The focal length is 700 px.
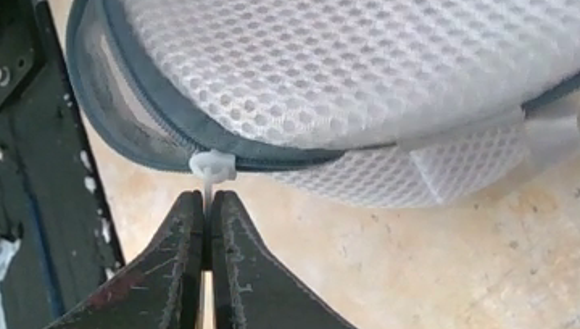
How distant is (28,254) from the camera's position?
1.432 feet

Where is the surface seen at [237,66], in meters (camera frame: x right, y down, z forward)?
(-0.012, -0.022, 0.156)

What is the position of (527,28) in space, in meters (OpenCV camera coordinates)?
(0.047, -0.027, 0.141)

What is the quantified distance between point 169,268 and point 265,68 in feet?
0.22

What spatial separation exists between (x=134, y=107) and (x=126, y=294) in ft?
0.30

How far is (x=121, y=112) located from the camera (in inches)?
7.06

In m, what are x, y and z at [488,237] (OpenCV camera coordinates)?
(0.070, 0.026, 0.257)

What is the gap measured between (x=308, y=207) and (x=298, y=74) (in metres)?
0.16

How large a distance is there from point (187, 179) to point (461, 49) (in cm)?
23.4

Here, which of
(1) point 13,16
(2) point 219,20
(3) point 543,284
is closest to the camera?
(2) point 219,20

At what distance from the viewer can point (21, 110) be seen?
0.46m

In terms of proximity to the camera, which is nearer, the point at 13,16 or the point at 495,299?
the point at 495,299

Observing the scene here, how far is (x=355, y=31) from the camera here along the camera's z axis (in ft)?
0.49

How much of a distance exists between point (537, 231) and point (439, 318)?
4.9 centimetres

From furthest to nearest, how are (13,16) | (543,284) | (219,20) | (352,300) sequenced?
(13,16), (352,300), (543,284), (219,20)

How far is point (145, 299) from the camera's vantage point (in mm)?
88

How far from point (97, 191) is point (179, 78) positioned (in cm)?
26.5

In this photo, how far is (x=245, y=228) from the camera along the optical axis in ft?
0.40

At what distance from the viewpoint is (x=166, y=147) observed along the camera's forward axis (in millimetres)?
167

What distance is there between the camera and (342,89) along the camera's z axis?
0.15 metres

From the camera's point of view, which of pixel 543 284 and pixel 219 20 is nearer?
pixel 219 20

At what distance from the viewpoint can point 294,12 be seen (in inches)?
6.21
